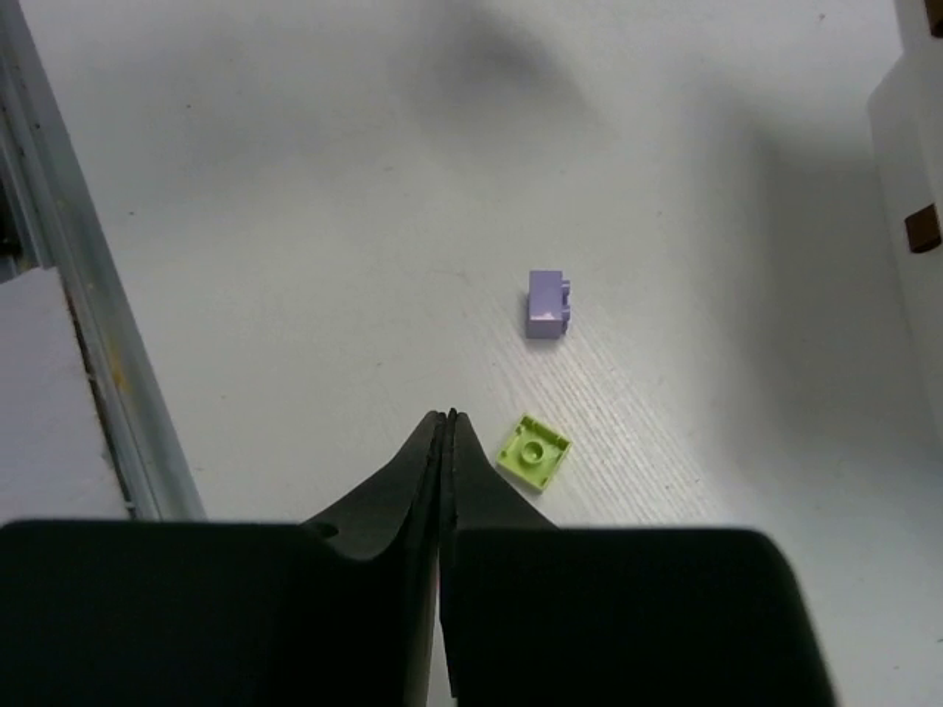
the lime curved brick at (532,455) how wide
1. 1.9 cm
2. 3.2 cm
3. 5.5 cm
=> 2
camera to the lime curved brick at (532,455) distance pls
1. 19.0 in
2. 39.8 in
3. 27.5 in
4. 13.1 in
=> 4
